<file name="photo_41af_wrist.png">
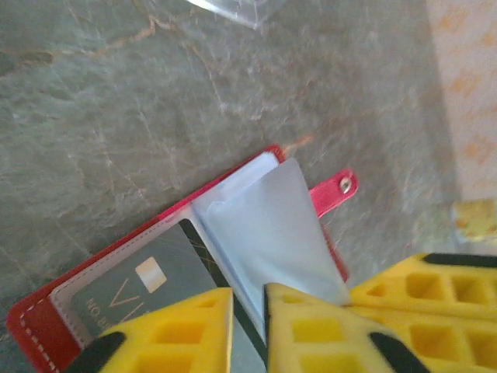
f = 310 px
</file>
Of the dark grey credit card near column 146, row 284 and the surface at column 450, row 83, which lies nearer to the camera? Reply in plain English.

The dark grey credit card near column 146, row 284 is nearer.

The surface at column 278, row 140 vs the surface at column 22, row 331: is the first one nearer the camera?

no

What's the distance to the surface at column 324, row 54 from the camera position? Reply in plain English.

10.6 inches from the camera.

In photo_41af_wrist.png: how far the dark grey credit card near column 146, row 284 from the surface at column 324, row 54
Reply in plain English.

roughly 9.6 inches

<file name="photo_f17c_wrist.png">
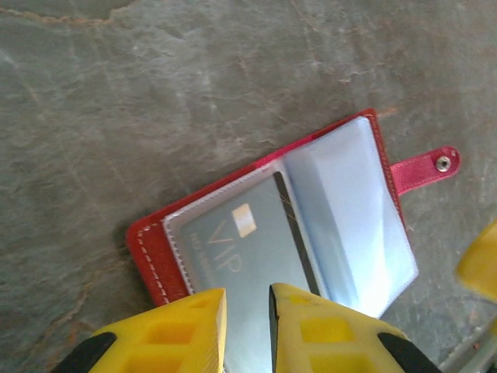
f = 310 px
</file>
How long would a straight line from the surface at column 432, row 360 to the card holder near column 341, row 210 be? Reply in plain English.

~6.6 inches

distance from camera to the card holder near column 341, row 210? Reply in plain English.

Its depth is about 5.8 inches.

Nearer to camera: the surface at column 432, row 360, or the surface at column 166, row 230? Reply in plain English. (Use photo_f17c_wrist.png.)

The surface at column 166, row 230 is closest.

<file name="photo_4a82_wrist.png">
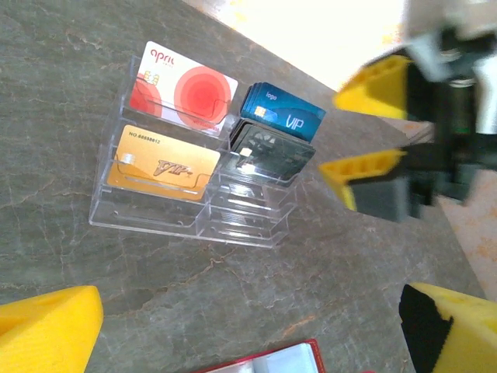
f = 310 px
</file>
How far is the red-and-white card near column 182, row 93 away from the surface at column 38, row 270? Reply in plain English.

Roughly 6.9 inches.

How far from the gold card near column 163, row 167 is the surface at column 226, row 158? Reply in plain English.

Around 2.5 inches, point to point.

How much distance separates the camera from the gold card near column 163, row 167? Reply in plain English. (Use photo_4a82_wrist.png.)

Maybe 10.3 inches.

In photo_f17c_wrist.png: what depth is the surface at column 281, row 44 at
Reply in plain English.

Looks like 5.8 inches.

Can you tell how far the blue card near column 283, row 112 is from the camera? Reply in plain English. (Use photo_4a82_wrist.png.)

Close to 12.0 inches.

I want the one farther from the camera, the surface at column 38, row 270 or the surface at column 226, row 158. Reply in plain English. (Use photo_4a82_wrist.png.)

The surface at column 226, row 158 is more distant.

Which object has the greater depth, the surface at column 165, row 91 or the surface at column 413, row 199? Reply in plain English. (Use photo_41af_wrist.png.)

The surface at column 413, row 199 is the more distant one.

